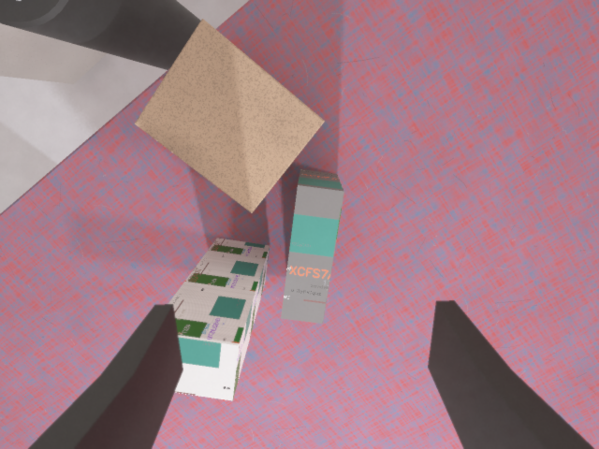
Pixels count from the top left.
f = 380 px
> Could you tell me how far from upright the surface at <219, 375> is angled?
90°
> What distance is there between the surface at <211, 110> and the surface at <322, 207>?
9 cm
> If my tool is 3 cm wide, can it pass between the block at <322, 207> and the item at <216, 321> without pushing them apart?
no
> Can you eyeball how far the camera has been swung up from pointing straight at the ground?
17°
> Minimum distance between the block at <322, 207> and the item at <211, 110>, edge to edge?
1 cm
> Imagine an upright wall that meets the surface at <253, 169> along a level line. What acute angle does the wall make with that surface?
90°
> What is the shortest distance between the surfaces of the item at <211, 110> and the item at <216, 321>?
5 cm
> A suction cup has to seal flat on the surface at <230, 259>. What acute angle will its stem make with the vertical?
90°
